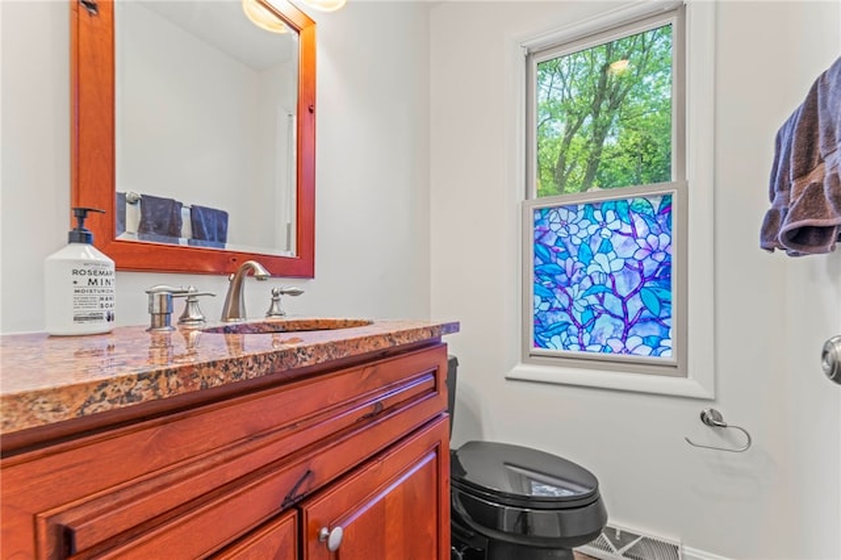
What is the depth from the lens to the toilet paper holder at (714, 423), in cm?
132.6
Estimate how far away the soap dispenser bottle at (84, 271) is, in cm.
64.2
